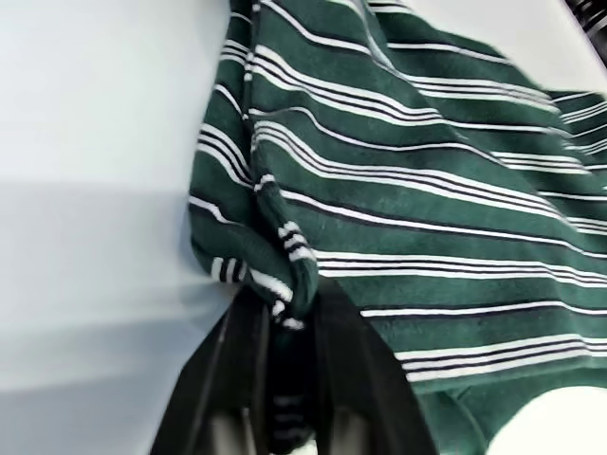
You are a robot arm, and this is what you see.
Relative to the camera, pixel [359, 353] sits at a depth of 6 centimeters.
The distance from the camera to pixel [211, 65] comes out to 13 centimeters.
Relative to the camera, pixel [106, 375] sits at a depth of 9 centimeters.
Of the two, pixel [592, 263] and pixel [316, 243], the one nearest the camera is pixel [316, 243].
The real-world distance between pixel [359, 353] and pixel [592, 263] is approximately 19 centimeters.
Pixel [578, 167] appears at a camera distance of 19 centimeters.
